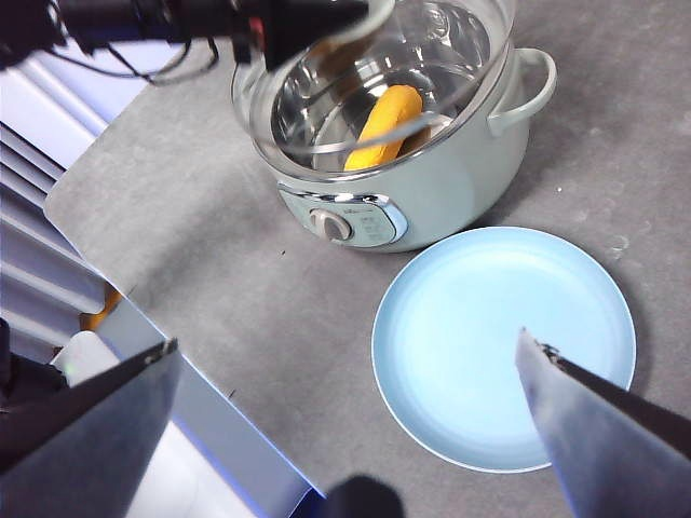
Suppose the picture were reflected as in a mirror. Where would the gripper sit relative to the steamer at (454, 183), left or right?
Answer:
Right
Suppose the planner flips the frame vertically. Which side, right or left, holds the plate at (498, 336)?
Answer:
Right
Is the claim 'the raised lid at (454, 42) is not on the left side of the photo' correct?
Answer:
Yes
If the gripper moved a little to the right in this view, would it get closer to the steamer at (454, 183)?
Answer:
Yes
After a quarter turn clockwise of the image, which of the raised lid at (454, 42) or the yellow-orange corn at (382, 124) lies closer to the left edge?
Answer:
The yellow-orange corn
